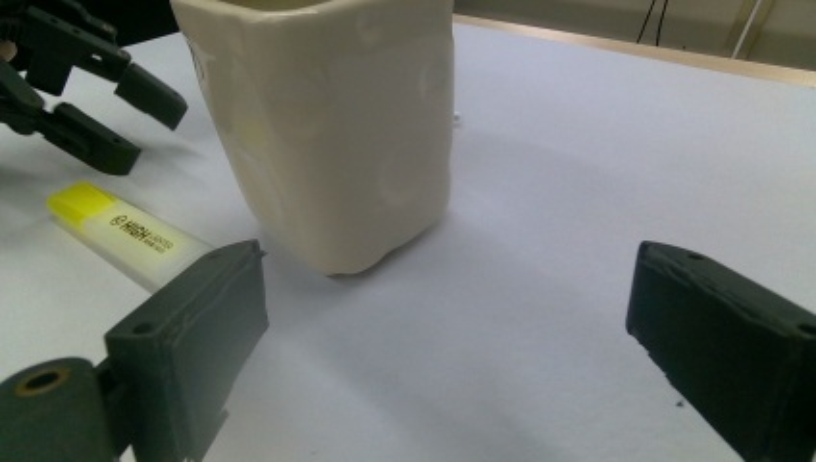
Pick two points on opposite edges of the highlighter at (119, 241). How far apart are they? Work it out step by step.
Actual size ≈ 2.8 cm
Edge pixels: (109, 261), (137, 208)
Apparent size = √((137 − 109)² + (261 − 208)²) = 60 px
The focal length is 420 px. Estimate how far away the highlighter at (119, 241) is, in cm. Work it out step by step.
Depth = focal length × actual size ÷ apparent size = 420 × 2.8 ÷ 60 = 19.6 cm
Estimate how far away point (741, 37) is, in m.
1.144
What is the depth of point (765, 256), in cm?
18.0
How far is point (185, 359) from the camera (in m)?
0.064
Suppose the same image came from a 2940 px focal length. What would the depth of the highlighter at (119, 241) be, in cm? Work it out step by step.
Depth = focal length × actual size ÷ apparent size = 2940 × 2.8 ÷ 60 = 137.2 cm
